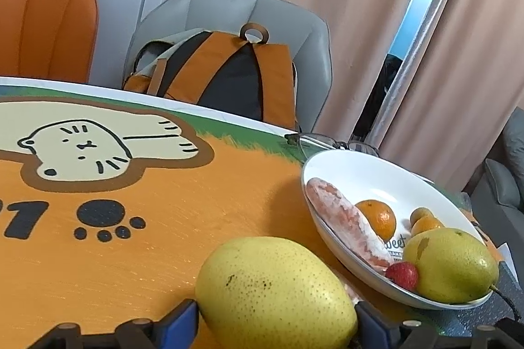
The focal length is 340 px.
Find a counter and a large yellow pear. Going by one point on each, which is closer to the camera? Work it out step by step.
Counter: pixel (54, 277), depth ≈ 17.2 cm
Large yellow pear: pixel (276, 302), depth ≈ 12.3 cm
Compare the depths: 12.3 < 17.2
Answer: large yellow pear
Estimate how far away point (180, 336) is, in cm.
11.5
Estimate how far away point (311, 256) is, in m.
0.140
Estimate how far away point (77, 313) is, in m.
0.163
